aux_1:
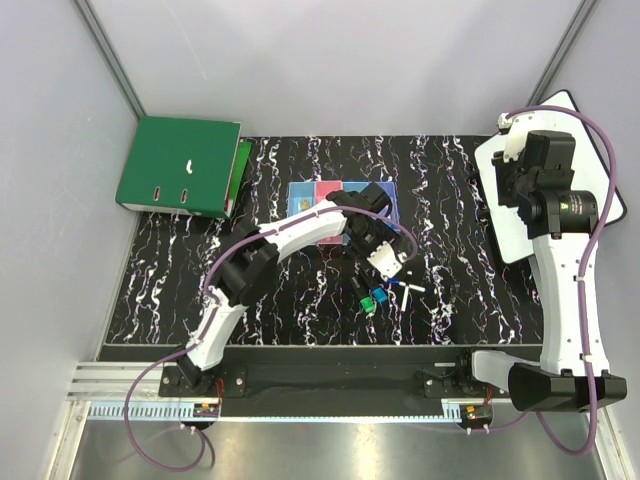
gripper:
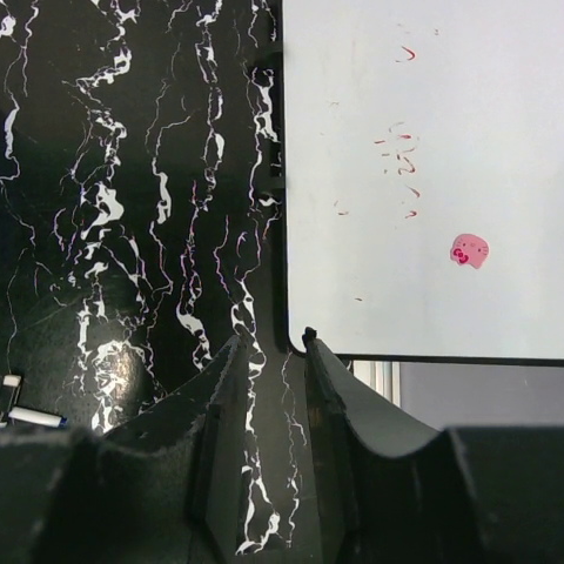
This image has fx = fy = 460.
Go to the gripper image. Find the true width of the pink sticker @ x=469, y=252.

I'd estimate 2.8cm.

